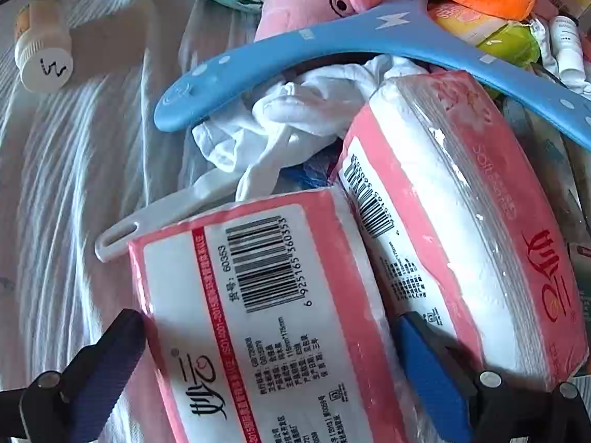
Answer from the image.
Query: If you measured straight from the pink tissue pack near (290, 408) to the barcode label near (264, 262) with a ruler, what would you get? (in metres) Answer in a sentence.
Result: The distance is about 0.049 m.
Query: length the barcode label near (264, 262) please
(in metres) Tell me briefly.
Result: Probably 0.029 m.
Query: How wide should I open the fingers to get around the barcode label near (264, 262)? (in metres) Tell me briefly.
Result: 0.020 m
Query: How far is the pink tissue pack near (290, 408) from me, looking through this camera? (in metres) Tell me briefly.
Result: Somewhere near 0.089 m.
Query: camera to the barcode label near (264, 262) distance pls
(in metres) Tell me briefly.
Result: Around 0.104 m.
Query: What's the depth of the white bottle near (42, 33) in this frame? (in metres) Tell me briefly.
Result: Roughly 0.158 m from the viewpoint.
